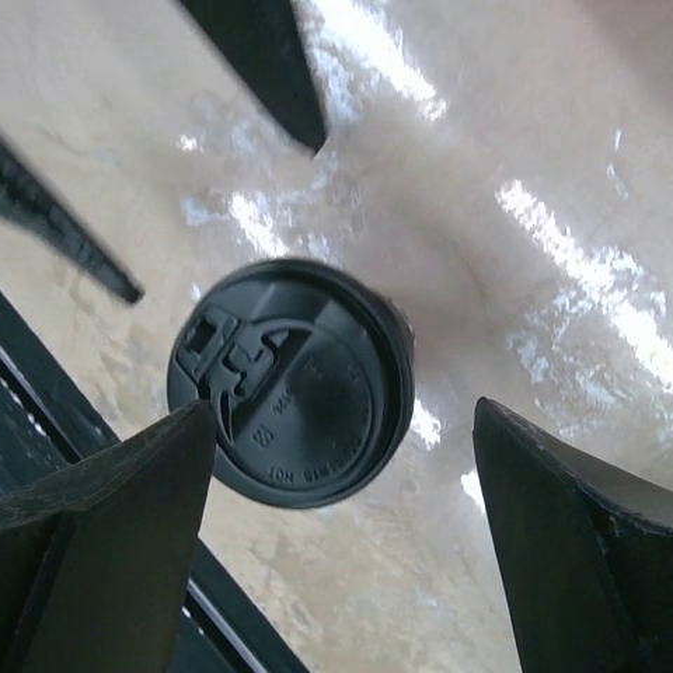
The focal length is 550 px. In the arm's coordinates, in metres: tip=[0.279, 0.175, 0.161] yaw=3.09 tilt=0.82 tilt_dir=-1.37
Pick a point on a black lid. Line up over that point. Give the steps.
Black lid: pixel (297, 354)
Where the gripper would land: (367, 392)
Offset right in the image ≈ -0.024 m
Offset up in the image ≈ 0.012 m
Image right, in the arm's axes = (cos(yaw), sin(yaw)) = (cos(3.09), sin(3.09)) = (-0.999, 0.052)
Image up, in the arm's axes = (-sin(yaw), cos(yaw)) = (-0.052, -0.999)
Move = offset right × image right + offset up × image up = -0.024 × (-0.999, 0.052) + 0.012 × (-0.052, -0.999) = (0.023, -0.013) m
New position = tip + move = (0.279, 0.175) + (0.023, -0.013) = (0.302, 0.162) m
Length of the move = √(0.023² + (-0.013)²) = 0.026 m
Lined up to begin with (within 0.02 m)? 0.026 ≥ 0.02, so no
